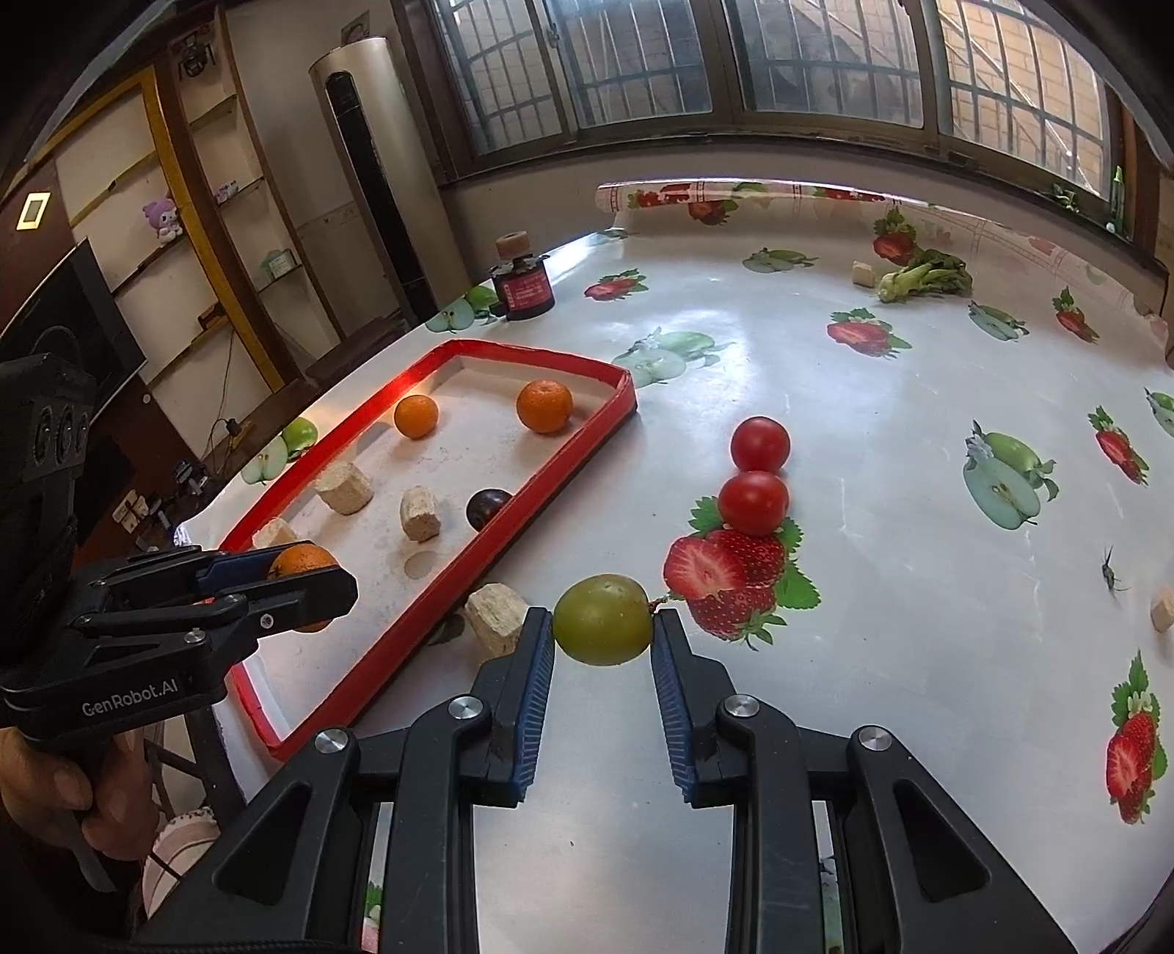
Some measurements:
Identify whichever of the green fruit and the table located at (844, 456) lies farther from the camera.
The table.
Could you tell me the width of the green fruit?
1.1 inches.
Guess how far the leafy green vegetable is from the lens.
13.2 inches.
